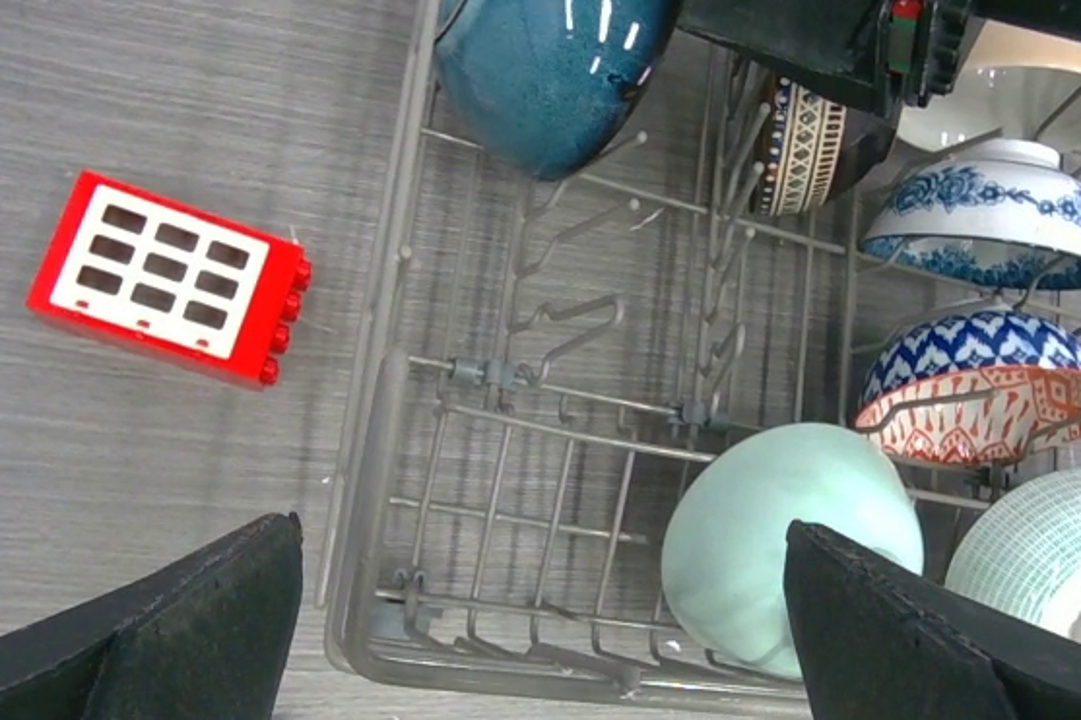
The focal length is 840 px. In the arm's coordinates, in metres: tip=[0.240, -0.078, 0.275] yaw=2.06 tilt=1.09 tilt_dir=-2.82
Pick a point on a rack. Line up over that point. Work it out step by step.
Rack: at (478, 455)
Going straight down, the gripper lands at: (377, 574)
Gap right in the image ≈ 0.046 m
Gap up in the image ≈ 0.058 m
Image right, in the arm's axes = (cos(yaw), sin(yaw)) = (cos(2.06), sin(2.06)) = (-0.470, 0.883)
Image up, in the arm's axes = (-sin(yaw), cos(yaw)) = (-0.883, -0.470)
Move = gap right · image right + gap up · image up = 0.046 · (-0.470, 0.883) + 0.058 · (-0.883, -0.470) = (-0.073, 0.013) m
Goal = tip + move = (0.240, -0.078) + (-0.073, 0.013) = (0.167, -0.065) m
Length of the move = √((-0.073)² + 0.013²) = 0.074 m
Lined up already (within 0.02 m)? 0.074 ≥ 0.02, so no
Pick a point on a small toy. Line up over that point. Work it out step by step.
Small toy: at (163, 280)
Going straight down, the gripper lands at: (377, 574)
Gap right in the image ≈ -0.099 m
Gap up in the image ≈ 0.119 m
Image right, in the arm's axes = (cos(yaw), sin(yaw)) = (cos(2.06), sin(2.06)) = (-0.470, 0.883)
Image up, in the arm's axes = (-sin(yaw), cos(yaw)) = (-0.883, -0.470)
Move = gap right · image right + gap up · image up = -0.099 · (-0.470, 0.883) + 0.119 · (-0.883, -0.470) = (-0.059, -0.143) m
Goal = tip + move = (0.240, -0.078) + (-0.059, -0.143) = (0.181, -0.221) m
Length of the move = √((-0.059)² + (-0.143)²) = 0.155 m
Lined up already (within 0.02 m)? 0.155 ≥ 0.02, so no
